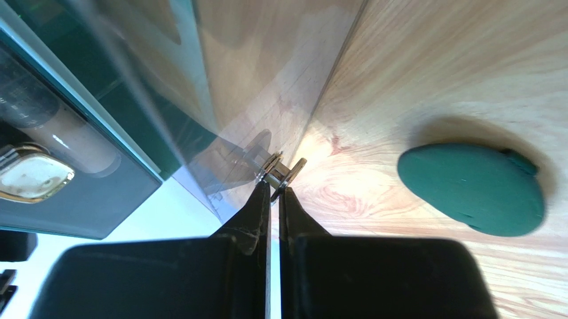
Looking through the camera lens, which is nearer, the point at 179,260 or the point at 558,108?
the point at 179,260

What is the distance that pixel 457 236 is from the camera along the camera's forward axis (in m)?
0.154

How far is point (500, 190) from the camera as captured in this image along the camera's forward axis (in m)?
0.100

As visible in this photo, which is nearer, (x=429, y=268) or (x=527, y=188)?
(x=429, y=268)

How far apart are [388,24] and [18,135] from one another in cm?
16.4

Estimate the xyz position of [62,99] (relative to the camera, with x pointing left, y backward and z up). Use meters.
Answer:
(0.109, -0.142, 0.029)

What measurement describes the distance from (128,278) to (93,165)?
0.637 ft

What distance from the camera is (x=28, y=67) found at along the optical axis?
11.8 centimetres

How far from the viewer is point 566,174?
8.9cm

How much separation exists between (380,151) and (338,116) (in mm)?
28

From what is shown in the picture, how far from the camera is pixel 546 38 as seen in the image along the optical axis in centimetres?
6.8

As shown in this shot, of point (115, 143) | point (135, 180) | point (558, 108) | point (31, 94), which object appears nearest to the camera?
point (558, 108)

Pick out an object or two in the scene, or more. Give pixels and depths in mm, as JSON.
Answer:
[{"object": "gold cap", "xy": [29, 174], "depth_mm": 135}]

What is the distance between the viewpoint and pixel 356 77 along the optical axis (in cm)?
12.1

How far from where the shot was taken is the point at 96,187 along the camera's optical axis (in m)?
0.216

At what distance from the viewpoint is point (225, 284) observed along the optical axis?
0.034 m

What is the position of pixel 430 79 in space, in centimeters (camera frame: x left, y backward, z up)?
(-5.1, -9.7, 2.7)

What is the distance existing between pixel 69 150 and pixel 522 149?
0.704ft
